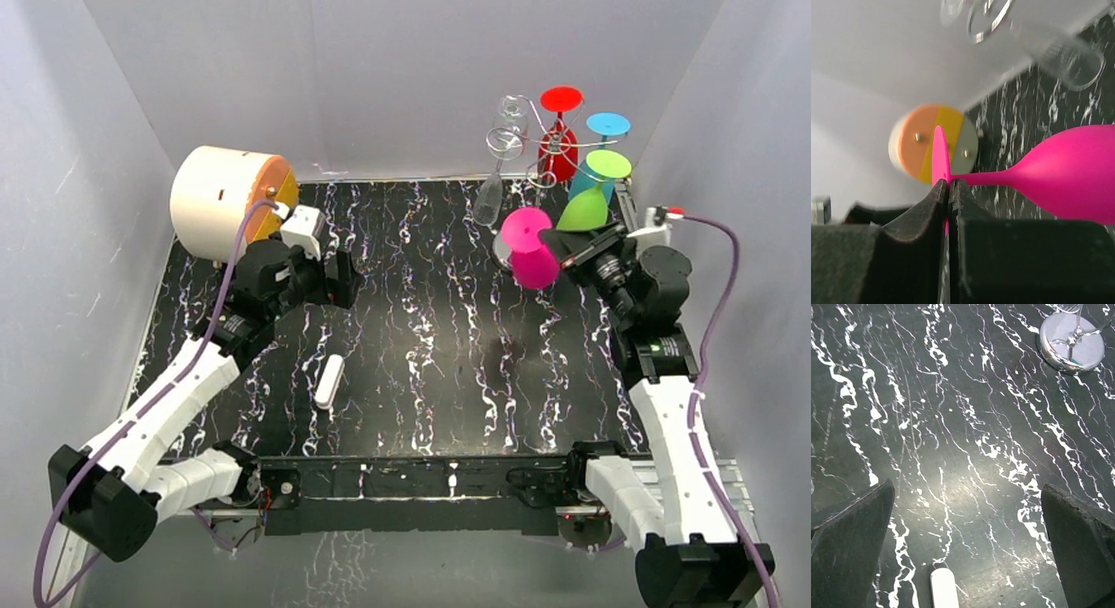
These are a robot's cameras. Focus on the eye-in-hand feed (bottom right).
Input: how much distance between gripper fingers and the small white capsule at (943, 589)
Use a full sentence.
Output: Right now, the small white capsule at (943, 589) is 21cm from the gripper tips.
